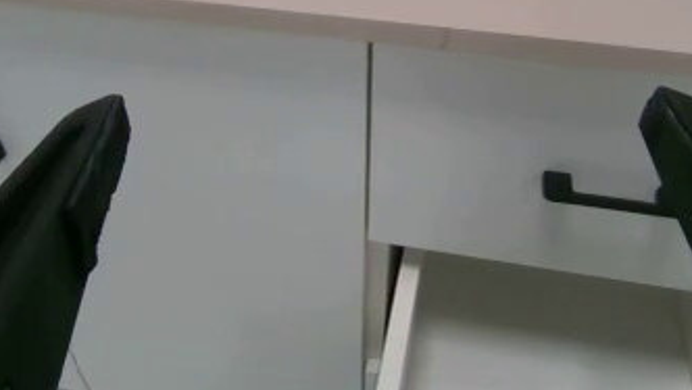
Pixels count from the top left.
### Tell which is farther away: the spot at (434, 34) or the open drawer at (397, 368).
the open drawer at (397, 368)

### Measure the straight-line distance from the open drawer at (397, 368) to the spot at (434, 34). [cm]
roughly 28.7 cm

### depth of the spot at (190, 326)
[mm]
roughly 784 mm

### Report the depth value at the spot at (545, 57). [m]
roughly 0.432 m

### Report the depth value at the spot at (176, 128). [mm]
roughly 566 mm

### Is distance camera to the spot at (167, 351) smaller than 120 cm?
yep

